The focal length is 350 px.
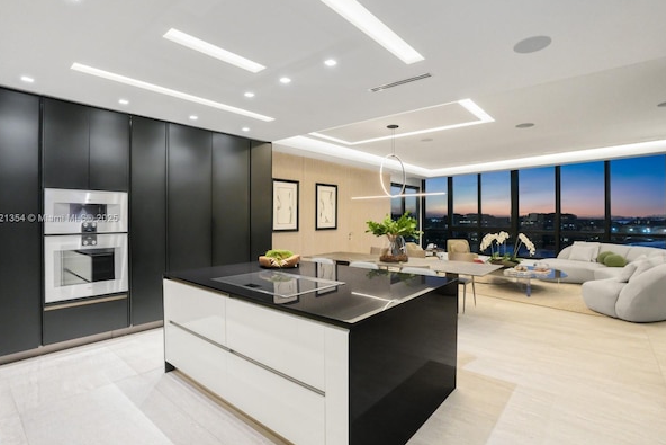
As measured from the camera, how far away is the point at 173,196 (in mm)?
4403

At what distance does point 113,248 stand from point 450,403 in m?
3.74

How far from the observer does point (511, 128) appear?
5398 mm

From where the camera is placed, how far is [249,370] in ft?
7.53

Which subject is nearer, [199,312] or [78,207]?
[199,312]

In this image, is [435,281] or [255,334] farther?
[435,281]

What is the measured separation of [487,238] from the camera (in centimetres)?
687

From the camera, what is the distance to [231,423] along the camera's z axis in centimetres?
240

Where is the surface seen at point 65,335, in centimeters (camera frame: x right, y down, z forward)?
(-276, 116, 363)

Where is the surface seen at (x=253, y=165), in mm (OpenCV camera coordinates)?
(-1207, -876, 5320)

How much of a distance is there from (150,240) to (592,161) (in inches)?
342

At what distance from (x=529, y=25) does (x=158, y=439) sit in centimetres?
354

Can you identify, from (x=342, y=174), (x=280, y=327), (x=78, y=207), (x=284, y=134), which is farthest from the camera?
(x=342, y=174)

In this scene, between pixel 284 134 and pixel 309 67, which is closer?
pixel 309 67

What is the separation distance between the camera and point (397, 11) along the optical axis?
2.10 metres

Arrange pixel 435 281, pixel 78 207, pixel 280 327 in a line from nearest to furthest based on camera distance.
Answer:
pixel 280 327 < pixel 435 281 < pixel 78 207

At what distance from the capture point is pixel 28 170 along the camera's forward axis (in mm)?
3369

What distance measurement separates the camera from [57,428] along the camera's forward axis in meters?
2.38

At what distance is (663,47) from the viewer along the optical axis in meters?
2.48

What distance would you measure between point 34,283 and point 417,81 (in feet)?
13.5

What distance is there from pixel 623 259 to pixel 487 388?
5.86m

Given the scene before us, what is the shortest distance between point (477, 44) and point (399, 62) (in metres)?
0.56

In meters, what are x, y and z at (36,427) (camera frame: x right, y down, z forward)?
(-2.01, 1.39, 2.39)
